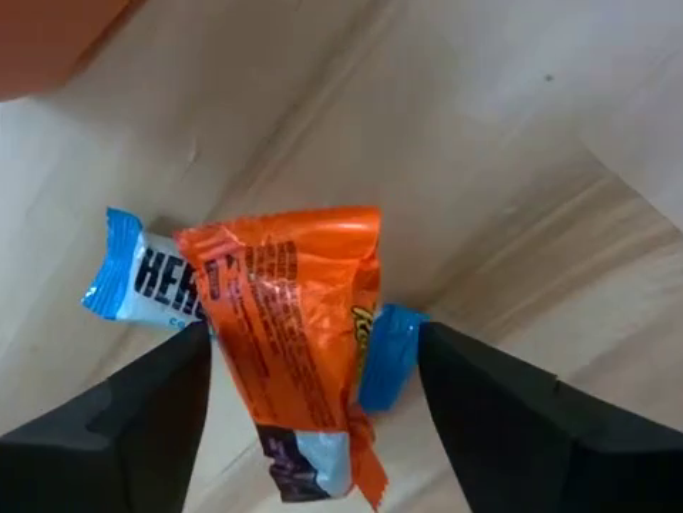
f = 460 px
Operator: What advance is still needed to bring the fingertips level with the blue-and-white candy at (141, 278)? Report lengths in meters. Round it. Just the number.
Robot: 0.02
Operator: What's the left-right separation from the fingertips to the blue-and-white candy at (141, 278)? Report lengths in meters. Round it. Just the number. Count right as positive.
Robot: -0.05
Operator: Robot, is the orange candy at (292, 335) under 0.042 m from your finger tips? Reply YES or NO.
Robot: YES
